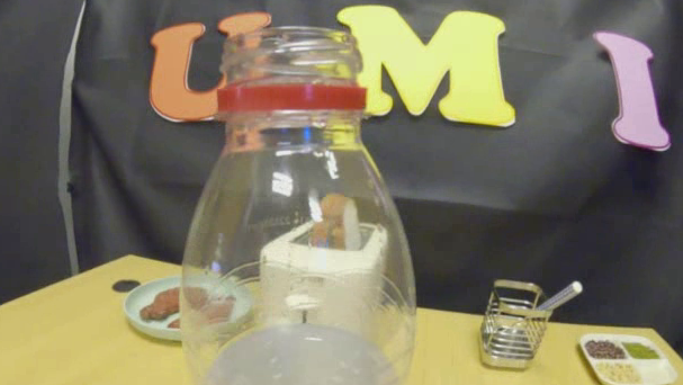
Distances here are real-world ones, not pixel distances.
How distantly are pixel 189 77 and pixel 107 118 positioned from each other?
0.280m

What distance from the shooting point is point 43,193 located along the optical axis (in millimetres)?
792

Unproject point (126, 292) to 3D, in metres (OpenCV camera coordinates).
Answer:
(-0.380, 0.190, 0.551)

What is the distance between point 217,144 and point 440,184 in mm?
468

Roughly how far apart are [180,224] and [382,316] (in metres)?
0.799

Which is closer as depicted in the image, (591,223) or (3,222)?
(591,223)

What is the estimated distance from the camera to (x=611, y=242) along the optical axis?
566 millimetres

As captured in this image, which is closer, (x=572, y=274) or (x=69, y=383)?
(x=69, y=383)

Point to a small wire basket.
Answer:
(510,323)

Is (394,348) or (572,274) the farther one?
(572,274)

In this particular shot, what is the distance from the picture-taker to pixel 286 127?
7.9 cm

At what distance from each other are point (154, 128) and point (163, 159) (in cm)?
9.8

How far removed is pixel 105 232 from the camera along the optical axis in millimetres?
853

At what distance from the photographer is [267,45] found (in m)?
0.078

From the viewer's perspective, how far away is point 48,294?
0.508m

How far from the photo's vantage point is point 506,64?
0.633 meters

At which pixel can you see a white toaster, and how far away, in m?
(321, 269), 0.074 m

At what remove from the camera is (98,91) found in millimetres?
854

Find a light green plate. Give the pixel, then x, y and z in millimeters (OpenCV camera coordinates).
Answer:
(134, 307), at (-310, 189, 464)

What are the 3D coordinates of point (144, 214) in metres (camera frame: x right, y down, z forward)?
(-0.479, 0.046, 0.813)
